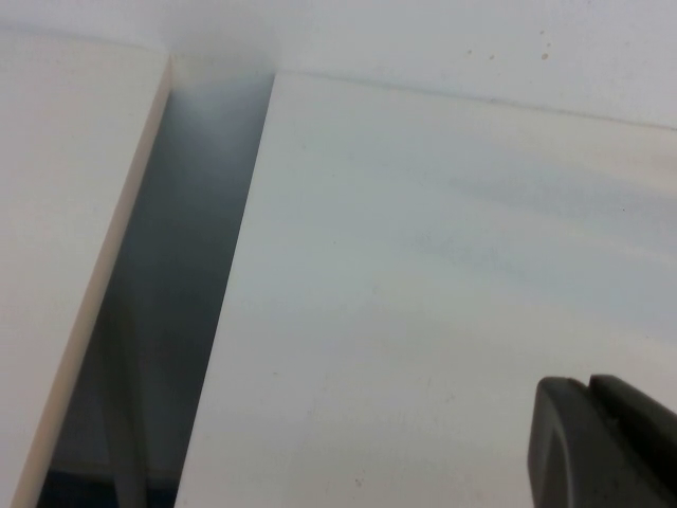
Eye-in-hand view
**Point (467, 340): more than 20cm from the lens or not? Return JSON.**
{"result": true}

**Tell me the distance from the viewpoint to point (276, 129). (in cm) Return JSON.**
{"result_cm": 50.0}

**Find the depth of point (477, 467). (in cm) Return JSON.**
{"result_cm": 30.3}

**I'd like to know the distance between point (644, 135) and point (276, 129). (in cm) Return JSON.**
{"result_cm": 32.8}

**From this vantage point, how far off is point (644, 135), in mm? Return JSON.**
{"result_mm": 572}

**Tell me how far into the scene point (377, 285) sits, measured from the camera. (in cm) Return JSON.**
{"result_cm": 38.5}

